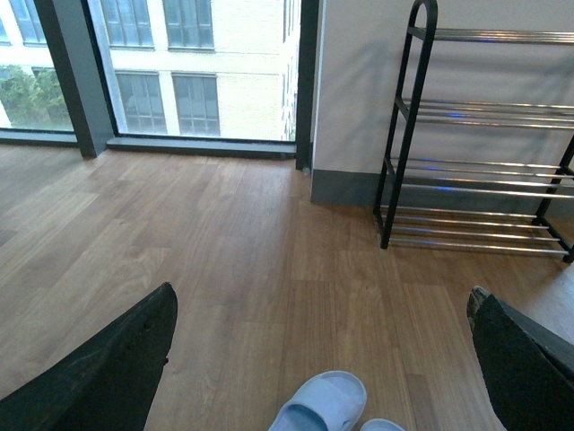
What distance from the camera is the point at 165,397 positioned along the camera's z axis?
1.997ft

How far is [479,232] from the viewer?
1.036 meters

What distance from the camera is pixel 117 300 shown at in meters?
0.801

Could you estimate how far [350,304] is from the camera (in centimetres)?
79.1

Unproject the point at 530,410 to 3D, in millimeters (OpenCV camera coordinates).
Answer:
(52, 40, 75)

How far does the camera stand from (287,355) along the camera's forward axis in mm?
681

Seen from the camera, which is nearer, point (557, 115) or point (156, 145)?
point (557, 115)

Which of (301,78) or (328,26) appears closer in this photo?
(328,26)

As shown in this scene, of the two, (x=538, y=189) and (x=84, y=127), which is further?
(x=84, y=127)

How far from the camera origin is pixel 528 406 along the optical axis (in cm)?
7.6

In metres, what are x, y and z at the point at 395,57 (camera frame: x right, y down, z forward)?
(0.280, -0.418, 0.910)

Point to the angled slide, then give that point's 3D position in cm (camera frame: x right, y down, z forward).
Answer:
[322, 399], at (5.6, 27.7, 55.3)

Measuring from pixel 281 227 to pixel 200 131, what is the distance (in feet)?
2.718

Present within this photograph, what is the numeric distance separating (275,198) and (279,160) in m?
0.339

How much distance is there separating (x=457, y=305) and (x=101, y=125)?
60.59 inches

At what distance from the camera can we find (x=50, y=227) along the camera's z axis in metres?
1.058

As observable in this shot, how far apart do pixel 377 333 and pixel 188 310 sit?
1.317 feet

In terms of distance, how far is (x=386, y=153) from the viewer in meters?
1.046
